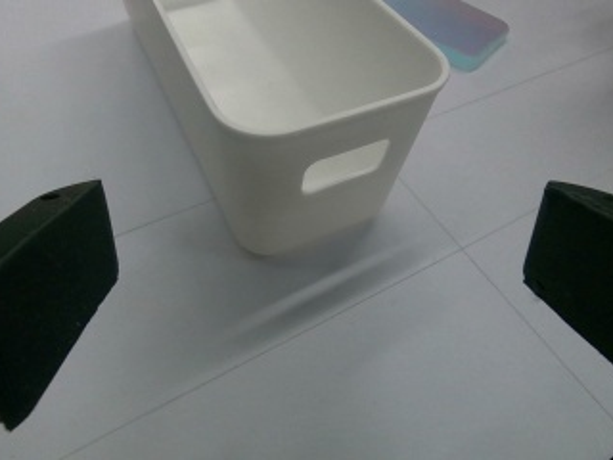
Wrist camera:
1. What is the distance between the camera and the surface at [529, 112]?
303 millimetres
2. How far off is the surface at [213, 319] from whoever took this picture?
198 millimetres
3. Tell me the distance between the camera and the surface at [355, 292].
212 millimetres
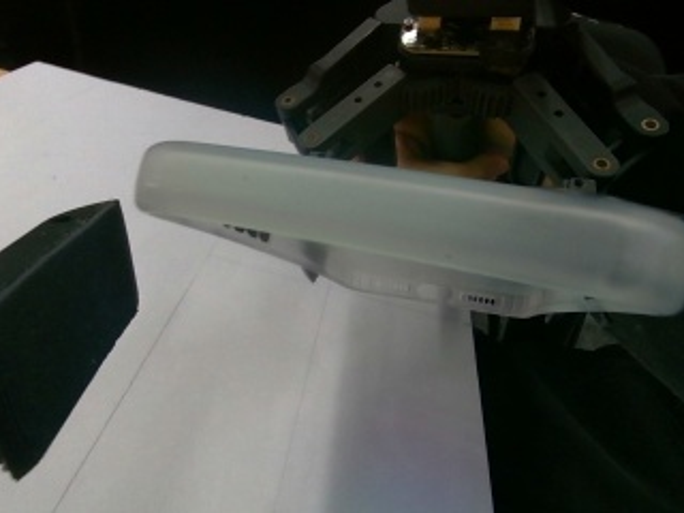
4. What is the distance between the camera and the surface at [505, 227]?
71 millimetres
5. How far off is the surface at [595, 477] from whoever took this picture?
268 millimetres
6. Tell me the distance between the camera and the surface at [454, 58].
171 millimetres
